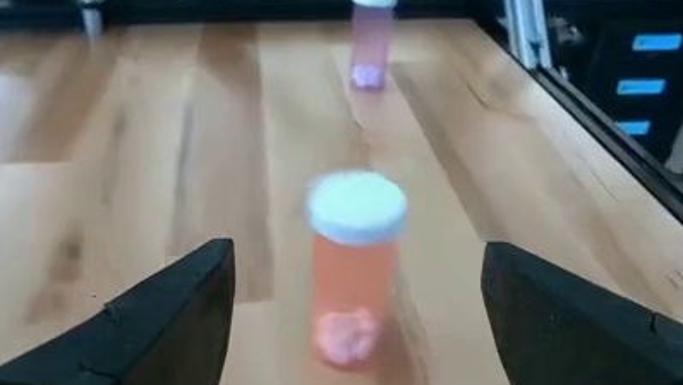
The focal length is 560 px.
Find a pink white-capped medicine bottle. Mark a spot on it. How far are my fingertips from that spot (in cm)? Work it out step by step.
Where the fingertips would meet: at (370, 268), depth ≈ 11.0 cm
Pink white-capped medicine bottle: at (356, 200), depth ≈ 15.5 cm
Ahead = object depth − fingertip depth = 15.5 − 11.0 = 4.5 cm
Right of the fingertips ≈ 0.0 cm
Down from the fingertips ≈ -1.1 cm
Total distance = √(ahead² + right² + down²) = √(4.5² + 0.0² + (-1.1)²) = 4.6 cm
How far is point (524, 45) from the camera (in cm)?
39.5
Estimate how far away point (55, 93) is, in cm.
34.3
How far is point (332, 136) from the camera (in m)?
0.306
